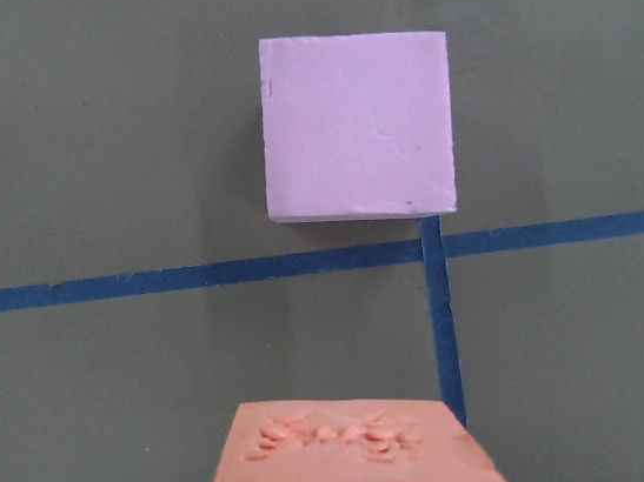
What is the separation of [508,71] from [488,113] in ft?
0.068

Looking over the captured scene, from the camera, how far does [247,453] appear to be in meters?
0.127

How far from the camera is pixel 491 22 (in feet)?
0.785

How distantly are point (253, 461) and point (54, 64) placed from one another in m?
0.196

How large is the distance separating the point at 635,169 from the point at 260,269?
169 millimetres

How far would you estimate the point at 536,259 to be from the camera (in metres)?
0.240

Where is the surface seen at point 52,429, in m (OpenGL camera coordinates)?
(-0.116, -0.082, -0.235)

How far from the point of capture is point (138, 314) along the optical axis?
236 millimetres

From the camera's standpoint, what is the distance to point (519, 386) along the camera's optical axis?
0.240 metres

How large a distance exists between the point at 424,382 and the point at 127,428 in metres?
0.130

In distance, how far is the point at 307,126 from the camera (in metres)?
0.179

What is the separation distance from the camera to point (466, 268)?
23.9 cm

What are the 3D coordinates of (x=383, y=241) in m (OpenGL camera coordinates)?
(0.027, 0.000, -0.238)

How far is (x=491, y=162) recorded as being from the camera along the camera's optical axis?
23.9 centimetres

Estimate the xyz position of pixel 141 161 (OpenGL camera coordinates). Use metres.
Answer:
(-0.078, 0.035, -0.236)

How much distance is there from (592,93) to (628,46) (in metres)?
0.026

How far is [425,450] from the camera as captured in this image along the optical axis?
0.128 metres

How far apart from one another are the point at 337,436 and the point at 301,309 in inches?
4.14
